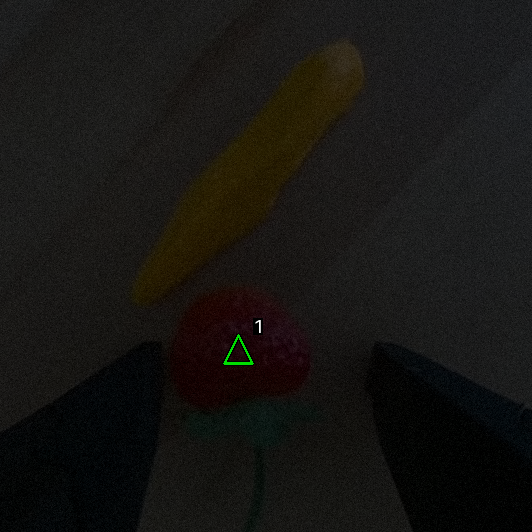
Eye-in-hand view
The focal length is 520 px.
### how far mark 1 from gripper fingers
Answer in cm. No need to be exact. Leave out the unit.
2

